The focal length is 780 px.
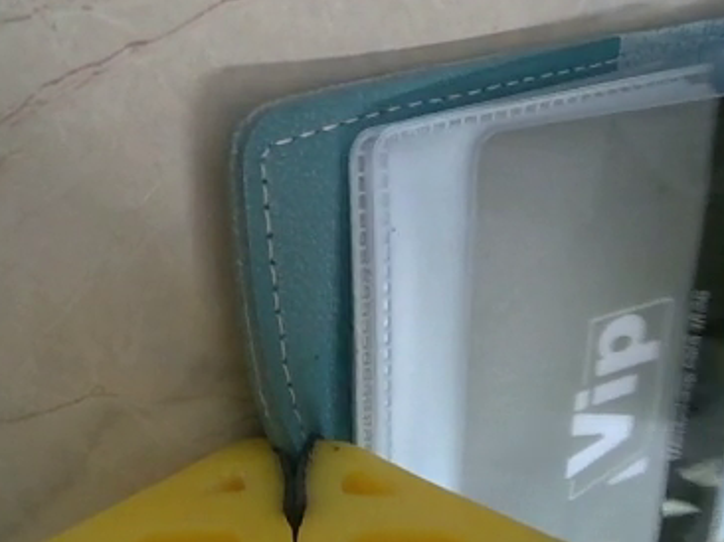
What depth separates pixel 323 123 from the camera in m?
0.079

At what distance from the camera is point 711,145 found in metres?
0.110

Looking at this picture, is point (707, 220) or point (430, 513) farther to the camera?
point (707, 220)

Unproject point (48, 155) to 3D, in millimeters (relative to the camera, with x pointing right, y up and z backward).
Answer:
(-28, 10, -67)

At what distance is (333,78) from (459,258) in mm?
27

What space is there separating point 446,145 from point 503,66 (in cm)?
1.4

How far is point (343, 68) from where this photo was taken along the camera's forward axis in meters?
0.082

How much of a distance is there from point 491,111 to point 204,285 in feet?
0.125

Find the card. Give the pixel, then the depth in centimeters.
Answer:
(600, 293), 10.9 centimeters

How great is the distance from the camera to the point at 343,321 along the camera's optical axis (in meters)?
0.088

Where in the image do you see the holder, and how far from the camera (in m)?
(299, 194), 0.080 m

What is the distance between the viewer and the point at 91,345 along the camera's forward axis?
76mm

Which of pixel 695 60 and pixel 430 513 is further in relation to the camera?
pixel 695 60

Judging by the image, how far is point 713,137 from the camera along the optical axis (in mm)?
110

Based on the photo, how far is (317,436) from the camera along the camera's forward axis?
91 millimetres

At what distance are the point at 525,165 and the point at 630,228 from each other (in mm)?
22

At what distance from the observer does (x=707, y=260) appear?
0.382 feet

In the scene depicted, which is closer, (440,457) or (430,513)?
(430,513)

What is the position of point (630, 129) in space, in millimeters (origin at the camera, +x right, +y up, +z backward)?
(34, 18, -102)
